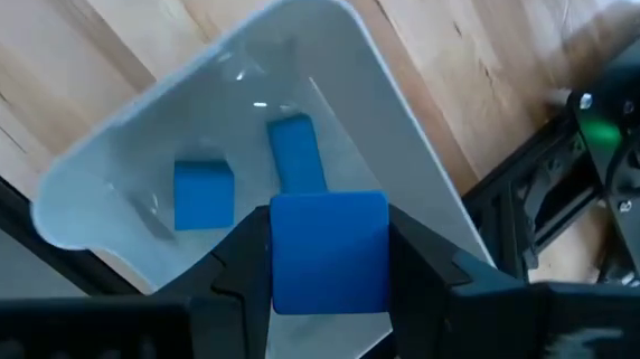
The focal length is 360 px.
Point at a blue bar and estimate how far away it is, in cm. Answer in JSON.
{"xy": [295, 157], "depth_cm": 21.2}
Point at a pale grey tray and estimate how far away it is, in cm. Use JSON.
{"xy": [349, 57], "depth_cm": 16.3}
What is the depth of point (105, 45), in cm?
18.7
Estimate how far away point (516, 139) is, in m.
0.276
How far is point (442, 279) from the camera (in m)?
0.063
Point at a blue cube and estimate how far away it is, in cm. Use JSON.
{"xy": [201, 194], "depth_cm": 18.3}
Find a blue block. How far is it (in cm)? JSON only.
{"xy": [329, 252], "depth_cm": 9.1}
